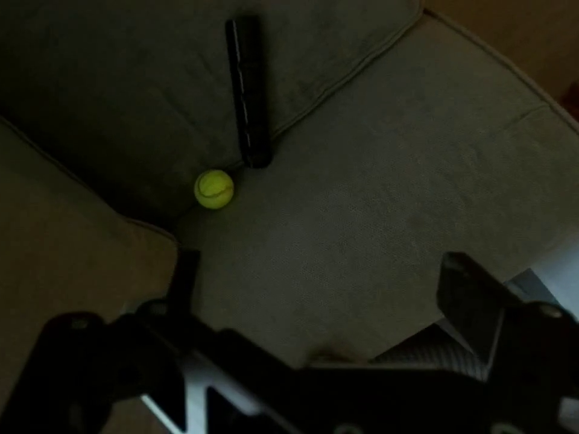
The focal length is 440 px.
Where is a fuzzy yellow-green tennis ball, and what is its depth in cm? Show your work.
Location: (214, 188)
Edge pixels: (193, 189), (234, 189)
Apparent size = 234 - 193 = 41 px
True size ≈ 6.3 cm
Depth = focal length · true size / apparent size = 440 · 6.3 / 41 = 67.6 cm
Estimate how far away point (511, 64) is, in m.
0.560
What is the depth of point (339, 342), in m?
0.587
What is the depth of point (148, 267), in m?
0.631
